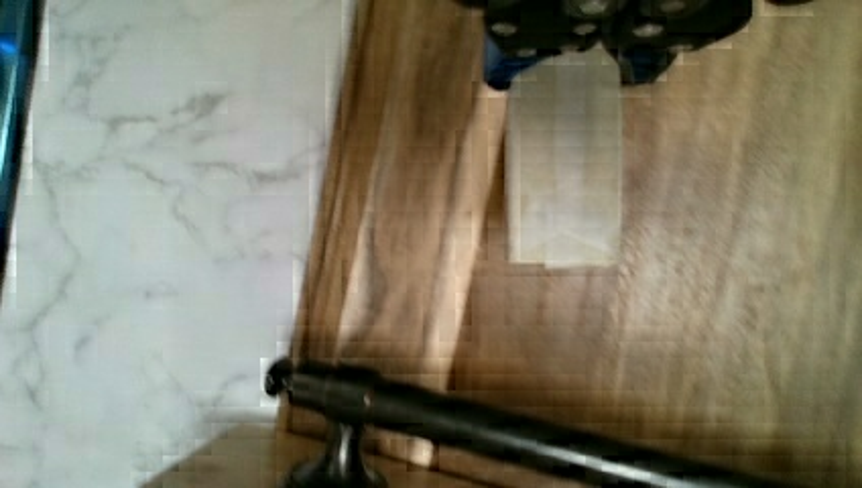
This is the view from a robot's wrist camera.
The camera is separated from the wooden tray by 310 millimeters.
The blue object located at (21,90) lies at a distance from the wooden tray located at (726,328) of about 434 millimeters.
